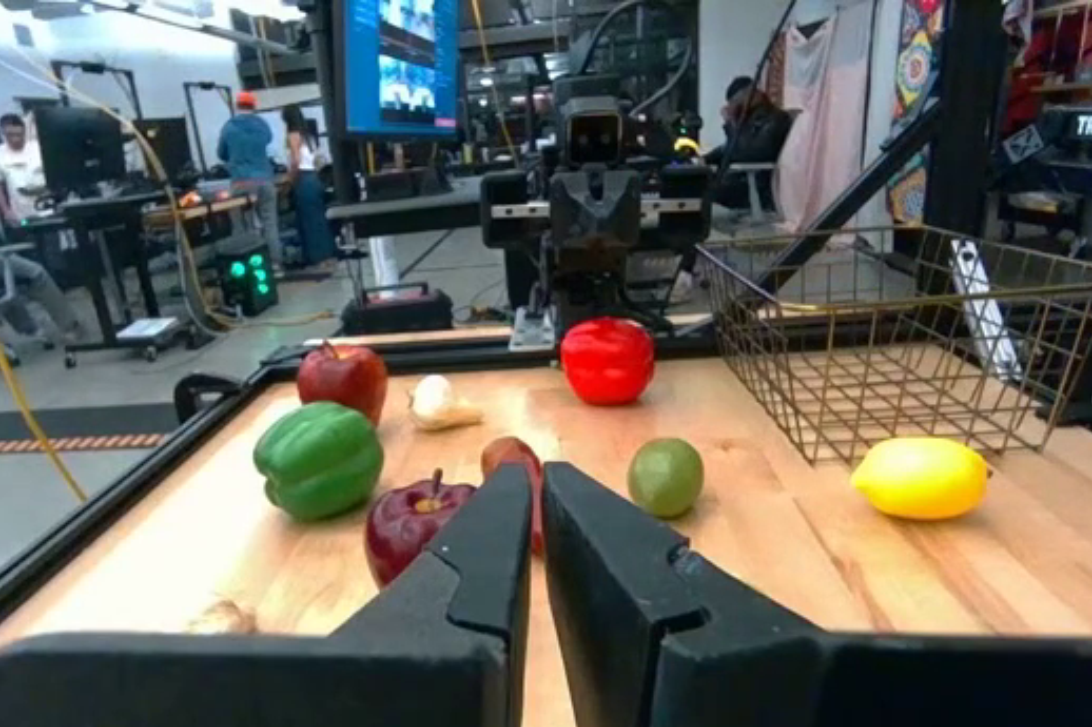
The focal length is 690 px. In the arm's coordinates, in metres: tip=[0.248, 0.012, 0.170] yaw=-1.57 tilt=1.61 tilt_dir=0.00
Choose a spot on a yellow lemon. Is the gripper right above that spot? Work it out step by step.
Yellow lemon: at (920, 477)
Going straight down, the gripper lands: below the picture
Gap right in the picture ≈ 0.240 m
Gap up in the picture ≈ 0.273 m
Picture right, in the arm's axes = (cos(yaw), sin(yaw)) = (cos(-1.57), sin(-1.57)) = (0.001, -1.000)
Picture up, in the arm's axes = (-sin(yaw), cos(yaw)) = (1.000, 0.001)
Move = gap right × picture right + gap up × picture up = 0.240 × (0.001, -1.000) + 0.273 × (1.000, 0.001) = (0.273, -0.240) m
New position = tip + move = (0.248, 0.012) + (0.273, -0.240) = (0.521, -0.228) m
Distance to move = √(0.273² + (-0.240)²) = 0.363 m
Lined up (within 0.02 m)? 0.363 ≥ 0.02, so no
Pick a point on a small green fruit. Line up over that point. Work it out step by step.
Small green fruit: at (663, 473)
Going straight down, the gripper lands: below the picture
Gap right in the picture ≈ 0.094 m
Gap up in the picture ≈ 0.304 m
Picture right, in the arm's axes = (cos(yaw), sin(yaw)) = (cos(-1.57), sin(-1.57)) = (0.001, -1.000)
Picture up, in the arm's axes = (-sin(yaw), cos(yaw)) = (1.000, 0.001)
Move = gap right × picture right + gap up × picture up = 0.094 × (0.001, -1.000) + 0.304 × (1.000, 0.001) = (0.304, -0.094) m
New position = tip + move = (0.248, 0.012) + (0.304, -0.094) = (0.552, -0.082) m
Distance to move = √(0.304² + (-0.094)²) = 0.318 m
Lined up already (within 0.02 m)? 0.318 ≥ 0.02, so no
